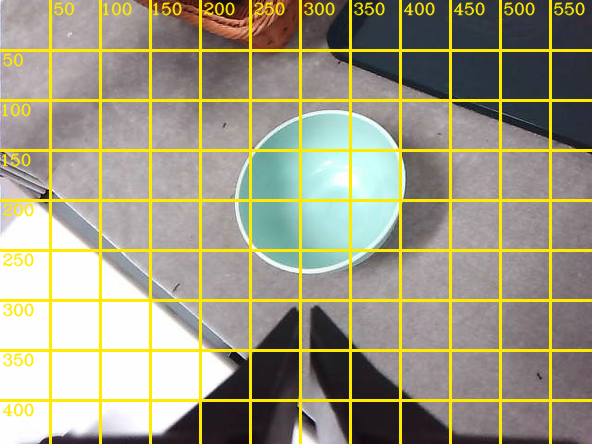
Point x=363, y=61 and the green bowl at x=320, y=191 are 12.5 cm apart.
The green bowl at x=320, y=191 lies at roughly 33.3 cm from the camera.
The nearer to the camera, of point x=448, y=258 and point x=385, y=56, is point x=448, y=258.
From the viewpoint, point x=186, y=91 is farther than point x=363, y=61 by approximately 6.8 cm.
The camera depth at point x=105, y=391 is 34.5 cm.
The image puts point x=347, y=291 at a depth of 30.8 cm.
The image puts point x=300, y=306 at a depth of 31.6 cm.
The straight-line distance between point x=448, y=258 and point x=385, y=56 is 18.4 cm.
